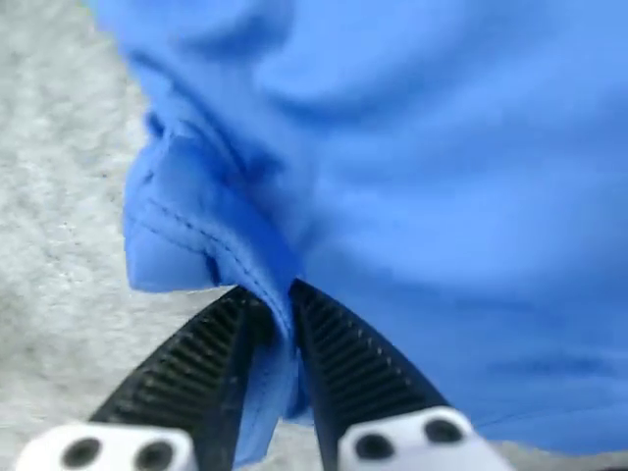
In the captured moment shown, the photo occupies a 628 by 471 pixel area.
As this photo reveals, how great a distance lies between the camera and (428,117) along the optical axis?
4.91 inches

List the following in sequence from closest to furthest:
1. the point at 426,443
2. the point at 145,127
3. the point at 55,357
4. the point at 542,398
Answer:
the point at 426,443
the point at 145,127
the point at 542,398
the point at 55,357

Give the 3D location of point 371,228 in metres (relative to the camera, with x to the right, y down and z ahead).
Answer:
(0.020, -0.001, 0.143)

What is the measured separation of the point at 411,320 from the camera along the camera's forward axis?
15.6cm

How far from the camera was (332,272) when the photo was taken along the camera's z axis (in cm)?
15.2

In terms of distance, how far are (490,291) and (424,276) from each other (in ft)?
0.071

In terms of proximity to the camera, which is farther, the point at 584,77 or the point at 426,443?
the point at 584,77

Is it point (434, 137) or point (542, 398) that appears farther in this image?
point (542, 398)

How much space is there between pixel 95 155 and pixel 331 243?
0.275 feet

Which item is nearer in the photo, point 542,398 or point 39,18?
point 39,18

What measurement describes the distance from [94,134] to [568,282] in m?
0.159

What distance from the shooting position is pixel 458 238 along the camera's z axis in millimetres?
139

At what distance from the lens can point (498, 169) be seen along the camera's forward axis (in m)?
0.129

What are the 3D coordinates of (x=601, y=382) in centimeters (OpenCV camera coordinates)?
(10.4, 5.4, 15.9)

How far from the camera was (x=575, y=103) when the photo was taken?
0.118 metres

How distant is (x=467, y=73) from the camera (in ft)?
0.388

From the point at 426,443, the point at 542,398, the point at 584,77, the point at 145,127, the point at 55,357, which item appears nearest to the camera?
the point at 426,443

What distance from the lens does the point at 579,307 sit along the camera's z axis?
147mm

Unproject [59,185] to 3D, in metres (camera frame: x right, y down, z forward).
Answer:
(-0.087, -0.016, 0.157)

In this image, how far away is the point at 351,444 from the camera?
0.241 feet

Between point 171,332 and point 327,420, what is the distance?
0.118m

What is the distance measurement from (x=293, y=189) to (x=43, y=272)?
112 millimetres

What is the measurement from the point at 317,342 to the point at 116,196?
9.4 cm
